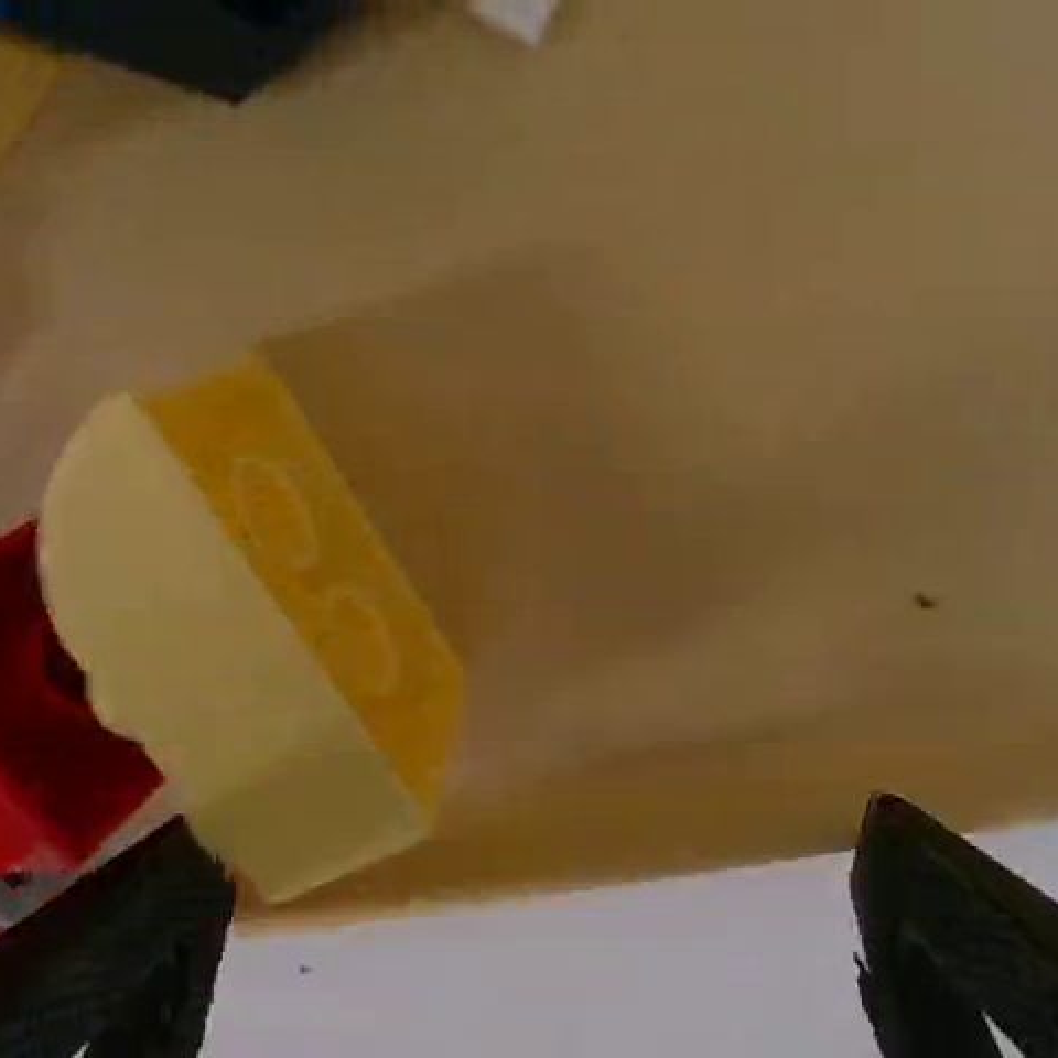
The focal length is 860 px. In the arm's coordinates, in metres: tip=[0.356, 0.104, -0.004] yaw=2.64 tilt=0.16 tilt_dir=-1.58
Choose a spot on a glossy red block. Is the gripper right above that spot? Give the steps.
Glossy red block: pixel (23, 706)
Where the gripper would land: (549, 755)
Gap right in the picture: about -0.051 m
Gap up in the picture: about 0.019 m
Picture right, in the arm's axes = (cos(yaw), sin(yaw)) = (cos(2.64), sin(2.64)) = (-0.877, 0.481)
Picture up, in the arm's axes = (-sin(yaw), cos(yaw)) = (-0.481, -0.877)
Move = gap right * picture right + gap up * picture up = -0.051 * (-0.877, 0.481) + 0.019 * (-0.481, -0.877) = (0.036, -0.041) m
Goal = tip + move = (0.356, 0.104) + (0.036, -0.041) = (0.392, 0.063) m
Length of the move = sqrt(0.036^2 + (-0.041)^2) = 0.055 m
Lined up (within 0.02 m)? 0.055 >= 0.02, so no
